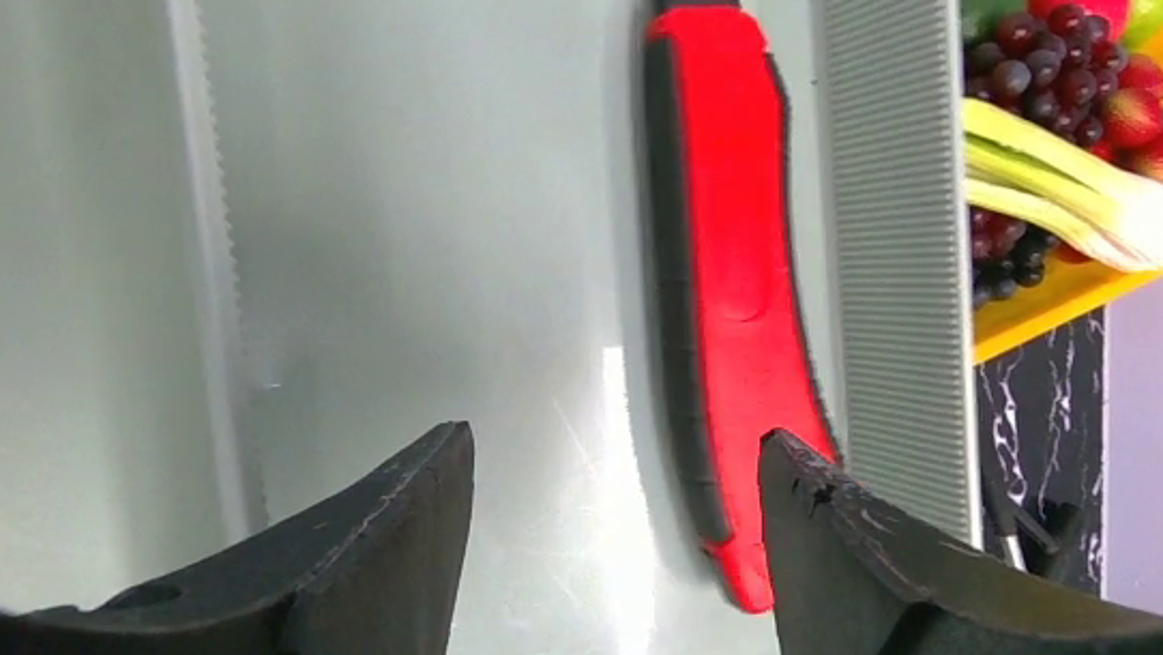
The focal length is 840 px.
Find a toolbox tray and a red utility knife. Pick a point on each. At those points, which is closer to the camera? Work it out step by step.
Toolbox tray: pixel (428, 134), depth ≈ 17.0 cm
Red utility knife: pixel (724, 263), depth ≈ 19.3 cm
Comparison: 17.0 < 19.3
Answer: toolbox tray
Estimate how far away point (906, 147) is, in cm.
20.5
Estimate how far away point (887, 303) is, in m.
0.215
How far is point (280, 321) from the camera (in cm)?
15.6
